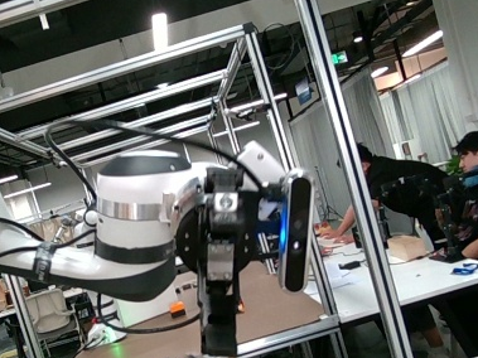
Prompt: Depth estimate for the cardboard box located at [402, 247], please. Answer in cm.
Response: Approx. 259.1 cm

